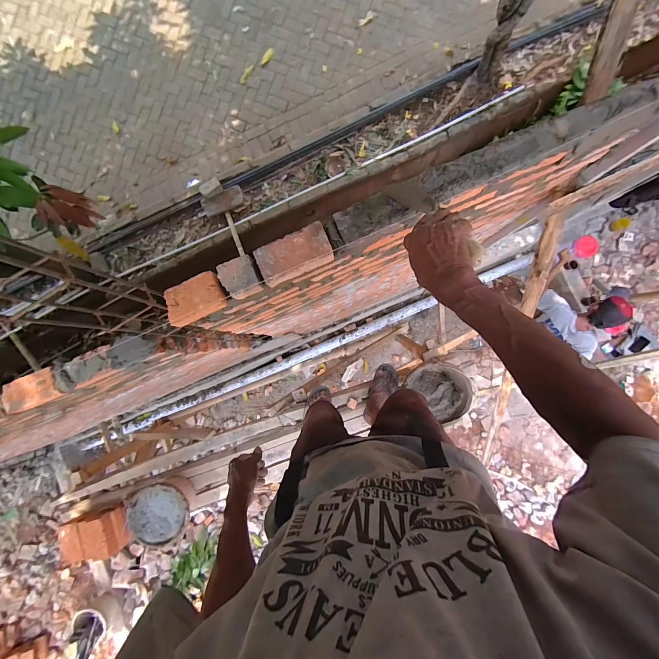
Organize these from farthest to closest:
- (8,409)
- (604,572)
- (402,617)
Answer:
(8,409) > (604,572) > (402,617)

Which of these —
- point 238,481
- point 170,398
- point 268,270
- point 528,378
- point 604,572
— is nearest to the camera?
point 604,572

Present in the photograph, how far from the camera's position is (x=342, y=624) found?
18.5 cm

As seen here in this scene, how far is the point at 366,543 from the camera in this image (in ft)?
0.820

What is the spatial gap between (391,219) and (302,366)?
1637 millimetres

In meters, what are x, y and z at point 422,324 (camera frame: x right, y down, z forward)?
(0.799, -0.043, 2.619)

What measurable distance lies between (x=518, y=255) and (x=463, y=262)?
2.505 meters

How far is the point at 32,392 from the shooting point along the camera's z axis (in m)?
0.827

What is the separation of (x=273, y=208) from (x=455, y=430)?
252.2 cm

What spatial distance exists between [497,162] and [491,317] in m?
0.424

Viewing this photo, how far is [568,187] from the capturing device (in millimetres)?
902

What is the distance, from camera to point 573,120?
0.597 m

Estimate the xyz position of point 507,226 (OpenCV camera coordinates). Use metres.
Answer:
(0.731, -0.422, 1.252)

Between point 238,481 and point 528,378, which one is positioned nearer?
point 528,378

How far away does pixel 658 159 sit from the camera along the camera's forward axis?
869 millimetres

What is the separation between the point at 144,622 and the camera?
27.5 cm

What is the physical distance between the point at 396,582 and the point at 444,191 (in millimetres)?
646

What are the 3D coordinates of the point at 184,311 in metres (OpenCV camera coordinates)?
(-0.307, -0.038, 0.645)

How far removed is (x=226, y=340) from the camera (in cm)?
140.6

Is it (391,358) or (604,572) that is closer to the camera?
(604,572)

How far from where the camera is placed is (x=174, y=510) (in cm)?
117.9

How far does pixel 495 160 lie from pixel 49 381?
1.215m

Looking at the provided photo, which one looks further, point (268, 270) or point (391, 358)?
point (391, 358)
